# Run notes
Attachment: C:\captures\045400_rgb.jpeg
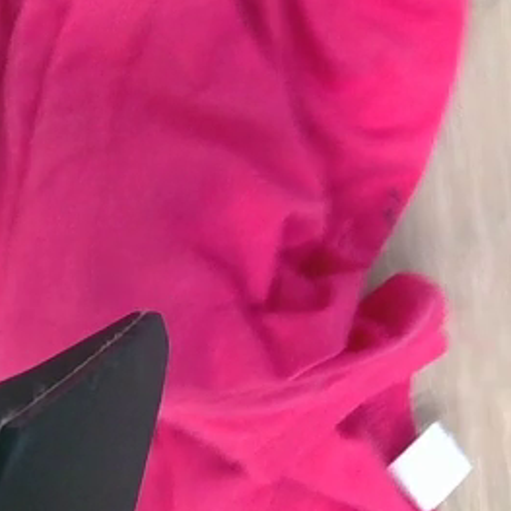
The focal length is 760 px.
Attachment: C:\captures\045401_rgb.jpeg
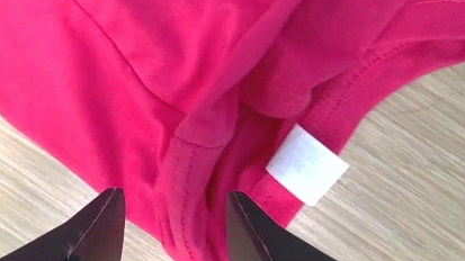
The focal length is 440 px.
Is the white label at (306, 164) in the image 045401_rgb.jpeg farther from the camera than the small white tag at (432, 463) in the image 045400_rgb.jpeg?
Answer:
no
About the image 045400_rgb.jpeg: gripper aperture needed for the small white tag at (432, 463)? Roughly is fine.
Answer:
1 inch
